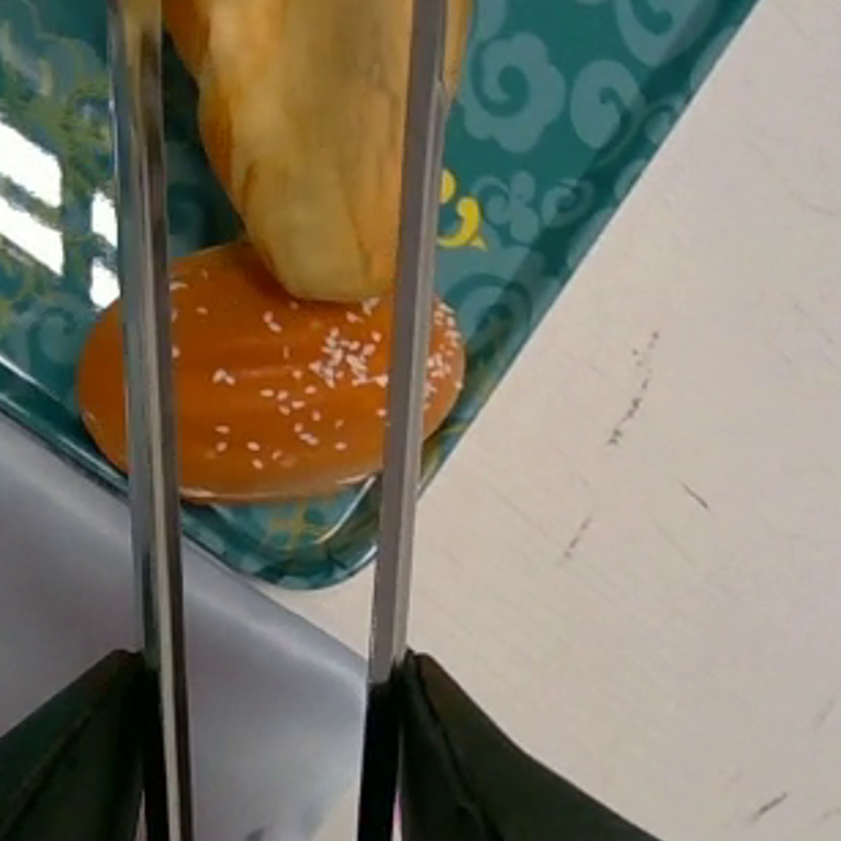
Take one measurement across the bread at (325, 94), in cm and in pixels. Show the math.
Physical span: about 3.8 cm
Edge pixels: (200, 94), (402, 94)
Span in the image = 402 - 200 = 202 px
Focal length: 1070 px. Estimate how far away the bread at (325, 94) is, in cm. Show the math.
Depth = focal length * physical span / span in the image = 1070 * 3.8 / 202 = 20.1 cm
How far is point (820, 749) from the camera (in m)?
0.320
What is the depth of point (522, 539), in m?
0.282
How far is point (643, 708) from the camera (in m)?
0.300
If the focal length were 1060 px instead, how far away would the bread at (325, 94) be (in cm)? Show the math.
Depth = focal length * physical span / span in the image = 1060 * 3.8 / 202 = 19.9 cm
